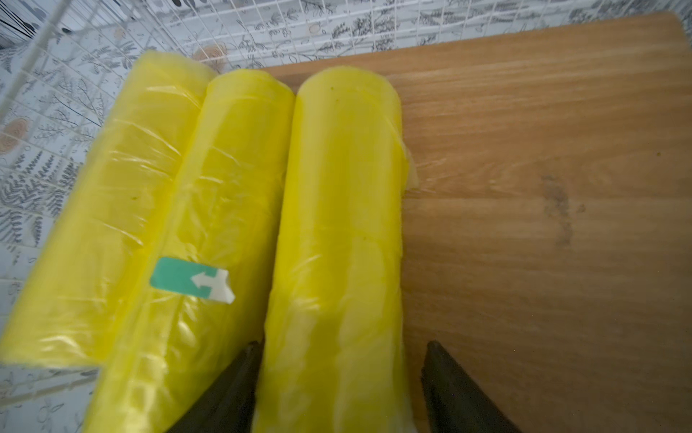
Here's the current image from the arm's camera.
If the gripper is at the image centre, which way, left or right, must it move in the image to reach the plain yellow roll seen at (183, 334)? left
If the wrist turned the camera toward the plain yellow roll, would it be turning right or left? left
